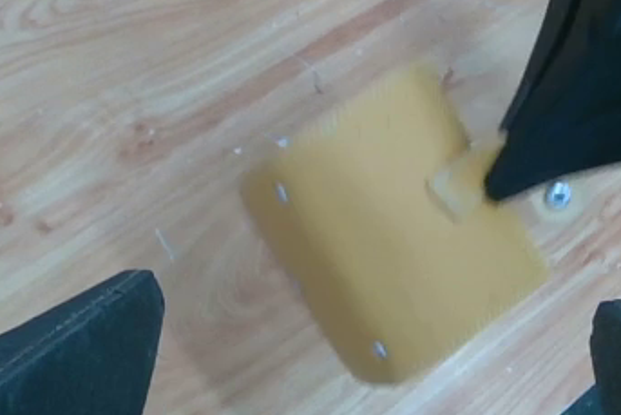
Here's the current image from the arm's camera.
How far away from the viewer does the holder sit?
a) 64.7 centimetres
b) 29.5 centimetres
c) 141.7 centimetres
b

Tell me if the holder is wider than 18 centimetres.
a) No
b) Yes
a

